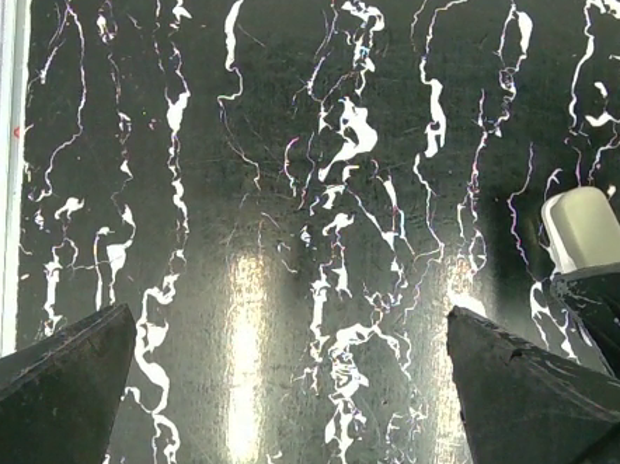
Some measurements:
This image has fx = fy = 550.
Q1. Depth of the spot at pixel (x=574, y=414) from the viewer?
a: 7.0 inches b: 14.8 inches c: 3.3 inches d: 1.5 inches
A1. c: 3.3 inches

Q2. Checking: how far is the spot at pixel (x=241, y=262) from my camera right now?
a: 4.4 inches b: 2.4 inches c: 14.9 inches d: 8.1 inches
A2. c: 14.9 inches

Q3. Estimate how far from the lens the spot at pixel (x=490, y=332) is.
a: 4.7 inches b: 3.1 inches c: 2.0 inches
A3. a: 4.7 inches

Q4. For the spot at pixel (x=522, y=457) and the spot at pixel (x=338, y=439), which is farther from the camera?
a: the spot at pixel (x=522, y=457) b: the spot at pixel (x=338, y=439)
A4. b: the spot at pixel (x=338, y=439)

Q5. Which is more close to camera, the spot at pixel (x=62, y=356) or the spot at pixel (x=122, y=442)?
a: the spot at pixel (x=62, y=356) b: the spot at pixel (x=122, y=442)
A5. a: the spot at pixel (x=62, y=356)

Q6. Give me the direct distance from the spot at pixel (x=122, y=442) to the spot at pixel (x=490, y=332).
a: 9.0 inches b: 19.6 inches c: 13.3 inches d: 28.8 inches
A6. c: 13.3 inches

